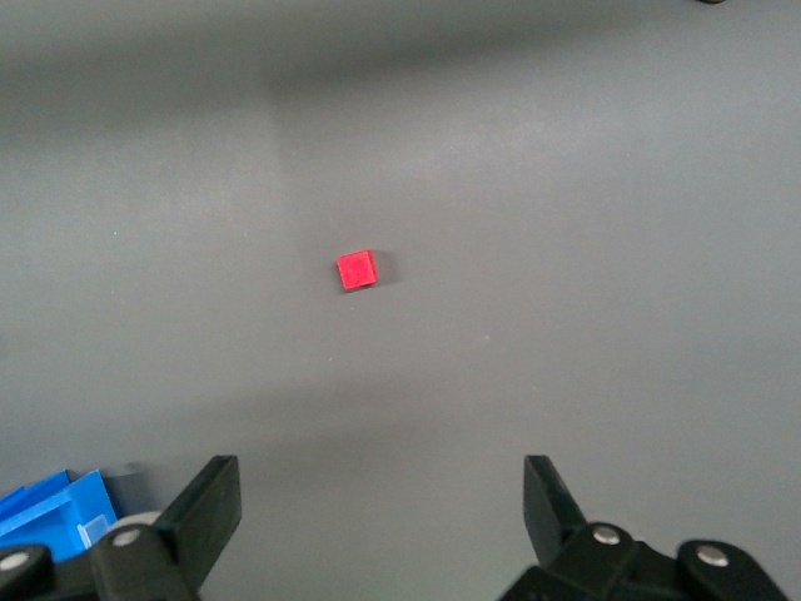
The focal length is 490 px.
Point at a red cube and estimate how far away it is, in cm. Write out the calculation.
Location: (357, 266)
Edge pixels: (341, 273), (374, 265)
Size in pixels = sqrt((374 - 341)**2 + (273 - 265)**2) = 34 px
Physical size ~ 3.8 cm
Depth = focal length * physical size / size in pixels = 490 * 3.8 / 34 = 54.8 cm
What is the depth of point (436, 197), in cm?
55.7
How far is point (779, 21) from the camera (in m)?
0.525
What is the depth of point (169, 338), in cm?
58.6
